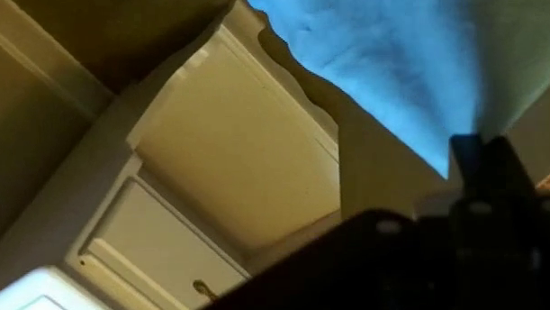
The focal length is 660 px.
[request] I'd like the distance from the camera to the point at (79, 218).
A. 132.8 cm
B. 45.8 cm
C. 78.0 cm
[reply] C
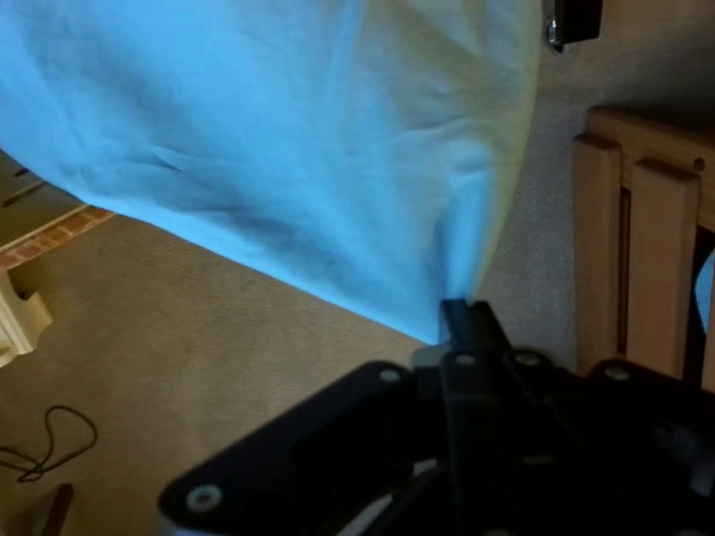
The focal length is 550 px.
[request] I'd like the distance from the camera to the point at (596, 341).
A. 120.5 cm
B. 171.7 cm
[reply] A
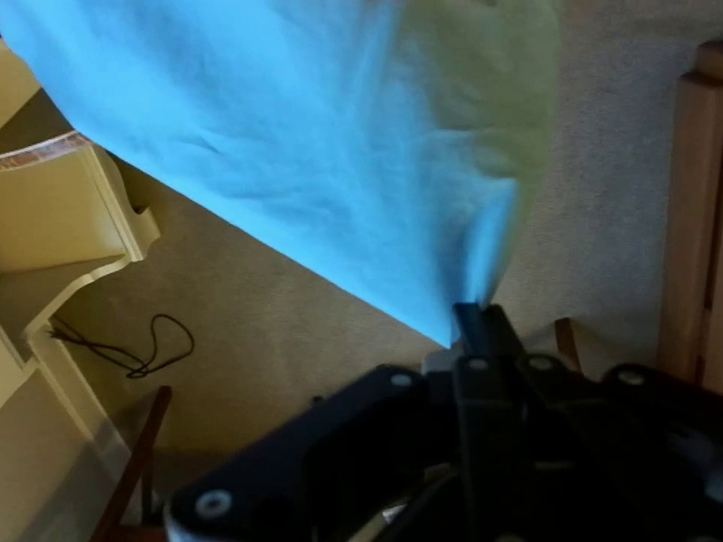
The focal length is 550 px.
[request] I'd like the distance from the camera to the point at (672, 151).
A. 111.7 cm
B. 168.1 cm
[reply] A
